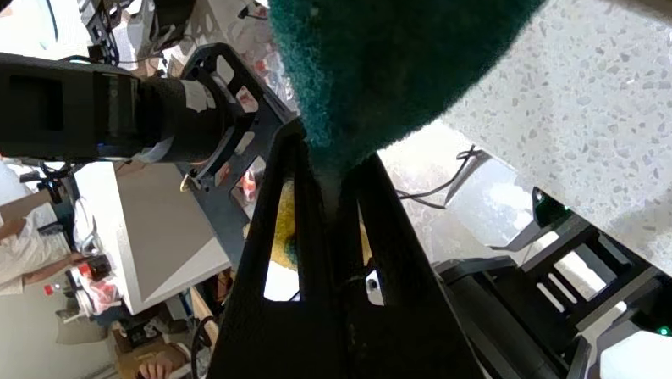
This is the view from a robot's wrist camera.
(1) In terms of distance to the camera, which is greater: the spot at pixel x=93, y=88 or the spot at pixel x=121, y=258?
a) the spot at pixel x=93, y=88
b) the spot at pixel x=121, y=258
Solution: b
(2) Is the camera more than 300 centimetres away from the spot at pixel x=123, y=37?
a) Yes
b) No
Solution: b
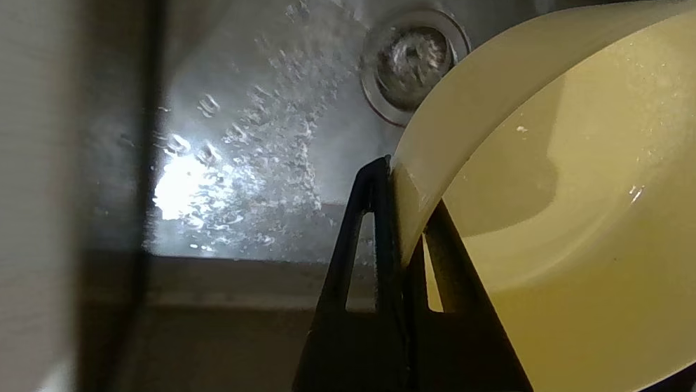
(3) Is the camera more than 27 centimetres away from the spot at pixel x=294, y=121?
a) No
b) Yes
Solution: b
